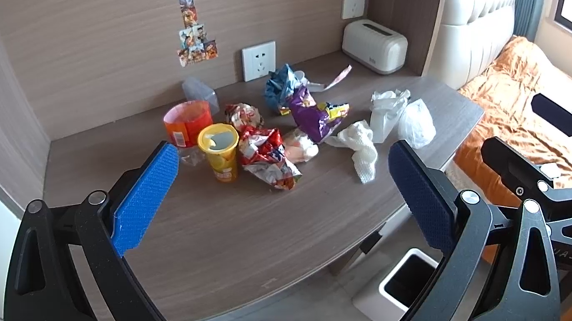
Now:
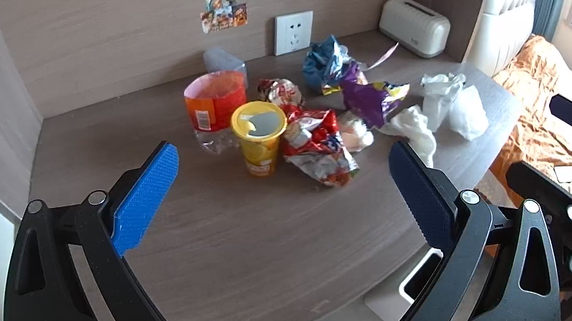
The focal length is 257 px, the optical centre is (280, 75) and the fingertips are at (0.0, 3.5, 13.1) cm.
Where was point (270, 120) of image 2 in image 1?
[226, 138]
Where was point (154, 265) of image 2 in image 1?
[144, 250]
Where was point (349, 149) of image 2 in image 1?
[294, 159]
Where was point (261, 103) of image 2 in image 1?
[221, 125]
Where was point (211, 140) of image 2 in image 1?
[187, 155]
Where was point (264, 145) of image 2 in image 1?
[222, 156]
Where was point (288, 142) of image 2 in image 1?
[242, 154]
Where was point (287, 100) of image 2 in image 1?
[246, 121]
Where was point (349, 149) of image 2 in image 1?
[295, 159]
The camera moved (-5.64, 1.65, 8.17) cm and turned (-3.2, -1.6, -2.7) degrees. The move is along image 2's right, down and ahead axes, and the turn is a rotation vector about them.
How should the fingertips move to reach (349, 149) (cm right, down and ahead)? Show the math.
Same point in image 1: (294, 159)
Lens distortion: small
With the camera's turn undone = (294, 159) rotated by (3.2, 1.6, 2.7) degrees = (297, 144)
Parallax in x = 297 - 349 = -52 px
Pixels from centre = 297 - 280 = 17 px
Depth = (focal length × move right - pixels from centre × move ahead) / parallax = (257 × (-5.64) - 17 × 8.17) / (-52) = (-1449.48 - 138.89) / (-52) = -1588.37 / (-52) = 30.5 cm
Right of the camera ≈ 8.7 cm
Down from the camera ≈ 9.3 cm
Offset = (right, down, depth) - fingertips = (8.7, 9.3, 30.5) - (0.0, 3.5, 13.1) = (8.7, 5.8, 17.4) cm
Would closing now pinch that exact spot? no
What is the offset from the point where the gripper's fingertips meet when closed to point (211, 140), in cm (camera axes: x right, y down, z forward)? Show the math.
Same point in image 1: (187, 155)
Lens distortion: too large to triangulate
Depth ≈ 31.4 cm
Right of the camera ≈ -8.9 cm
Down from the camera ≈ 8.5 cm
Offset = (right, down, depth) - fingertips = (-8.9, 8.5, 31.4) - (0.0, 3.5, 13.1) = (-8.9, 5.0, 18.3) cm
Would closing now pinch that exact spot? no
